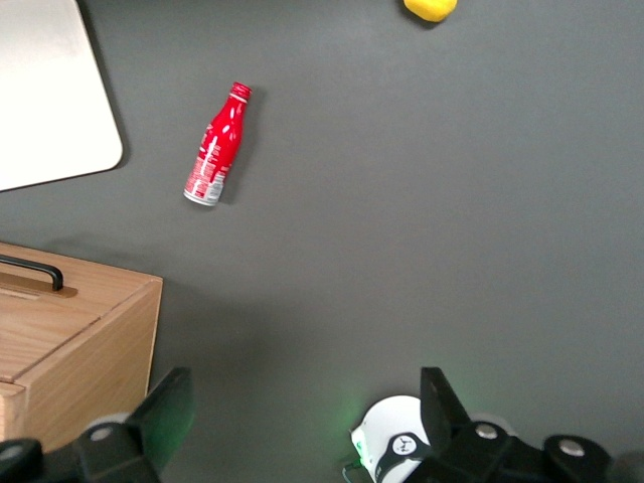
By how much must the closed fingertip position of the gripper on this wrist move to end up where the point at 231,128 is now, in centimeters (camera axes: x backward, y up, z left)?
(-42.9, 22.5, 13.3)

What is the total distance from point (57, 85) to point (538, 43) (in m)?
0.74

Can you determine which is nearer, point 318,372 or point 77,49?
point 77,49

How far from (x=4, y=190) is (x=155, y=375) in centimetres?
40.4

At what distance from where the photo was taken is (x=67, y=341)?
447 mm

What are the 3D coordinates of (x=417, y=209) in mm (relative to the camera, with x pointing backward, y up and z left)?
(-655, 55, -153)

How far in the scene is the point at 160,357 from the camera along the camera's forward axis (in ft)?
2.33

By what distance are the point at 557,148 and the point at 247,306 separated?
59.2 centimetres

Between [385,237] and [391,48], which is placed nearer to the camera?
[391,48]

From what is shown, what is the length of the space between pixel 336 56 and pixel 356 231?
10.98 inches

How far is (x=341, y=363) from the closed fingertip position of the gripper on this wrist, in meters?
0.60

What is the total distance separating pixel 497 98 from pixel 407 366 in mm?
494

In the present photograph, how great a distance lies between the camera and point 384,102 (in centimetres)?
61.1

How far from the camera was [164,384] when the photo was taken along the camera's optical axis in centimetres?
12.5

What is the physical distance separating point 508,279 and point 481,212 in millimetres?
135

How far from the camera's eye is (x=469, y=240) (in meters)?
0.67

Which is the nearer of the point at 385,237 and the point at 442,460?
the point at 442,460

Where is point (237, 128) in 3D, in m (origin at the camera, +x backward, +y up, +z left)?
(-0.590, 0.174, 0.135)

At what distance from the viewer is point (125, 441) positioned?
95 mm

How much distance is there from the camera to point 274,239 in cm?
66.2

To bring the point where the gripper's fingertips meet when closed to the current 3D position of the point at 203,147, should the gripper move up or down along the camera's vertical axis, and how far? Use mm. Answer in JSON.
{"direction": "up", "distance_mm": 198}

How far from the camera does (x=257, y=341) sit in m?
0.71

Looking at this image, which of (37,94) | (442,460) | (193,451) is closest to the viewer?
(442,460)

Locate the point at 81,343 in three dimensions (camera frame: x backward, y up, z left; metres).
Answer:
(-0.452, -0.119, 0.289)

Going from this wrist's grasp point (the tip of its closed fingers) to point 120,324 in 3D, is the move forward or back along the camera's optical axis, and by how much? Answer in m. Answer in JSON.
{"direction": "forward", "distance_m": 0.388}

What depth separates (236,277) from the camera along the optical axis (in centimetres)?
67.6

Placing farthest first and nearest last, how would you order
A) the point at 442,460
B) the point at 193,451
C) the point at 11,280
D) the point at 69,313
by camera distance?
the point at 193,451, the point at 11,280, the point at 69,313, the point at 442,460
